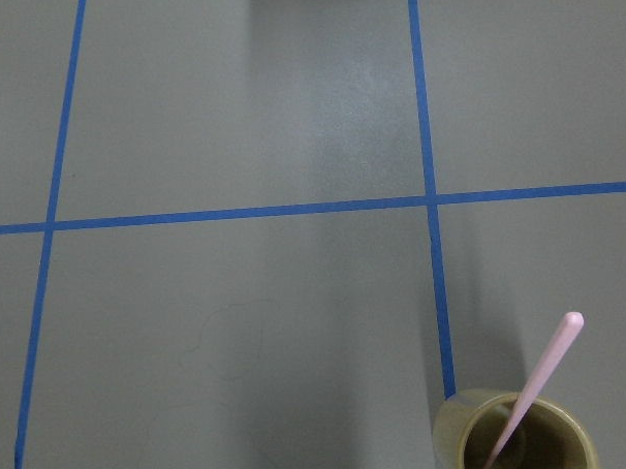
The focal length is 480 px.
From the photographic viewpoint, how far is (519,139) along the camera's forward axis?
468 mm

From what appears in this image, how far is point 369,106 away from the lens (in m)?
0.500

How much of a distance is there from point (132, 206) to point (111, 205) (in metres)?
0.025

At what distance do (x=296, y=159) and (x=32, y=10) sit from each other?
0.406 meters

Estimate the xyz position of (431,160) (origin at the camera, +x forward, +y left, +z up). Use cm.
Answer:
(47.4, -11.8, 7.4)

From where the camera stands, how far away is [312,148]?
1.627ft

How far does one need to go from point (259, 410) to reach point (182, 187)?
23.8cm

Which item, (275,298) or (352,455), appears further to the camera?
(275,298)

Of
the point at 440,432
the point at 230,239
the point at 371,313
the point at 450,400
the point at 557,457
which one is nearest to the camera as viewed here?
the point at 557,457

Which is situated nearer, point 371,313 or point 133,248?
point 371,313

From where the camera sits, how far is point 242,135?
1.677 feet

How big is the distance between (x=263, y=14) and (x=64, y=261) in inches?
13.77

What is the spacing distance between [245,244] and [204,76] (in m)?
0.204

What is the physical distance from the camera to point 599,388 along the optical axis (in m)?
0.399

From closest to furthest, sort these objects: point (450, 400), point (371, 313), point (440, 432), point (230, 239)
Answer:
point (440, 432) < point (450, 400) < point (371, 313) < point (230, 239)

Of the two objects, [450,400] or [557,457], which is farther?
[450,400]

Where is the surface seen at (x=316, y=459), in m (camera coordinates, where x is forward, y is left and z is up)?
(0.415, -0.003, -0.196)

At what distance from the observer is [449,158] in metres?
0.472

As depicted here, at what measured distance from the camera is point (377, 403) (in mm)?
421

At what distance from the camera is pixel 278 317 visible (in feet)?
1.487

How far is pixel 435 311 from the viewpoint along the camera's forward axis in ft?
1.426

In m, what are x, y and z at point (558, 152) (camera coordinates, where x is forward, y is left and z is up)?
(0.459, -0.237, 0.079)

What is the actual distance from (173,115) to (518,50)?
374 mm
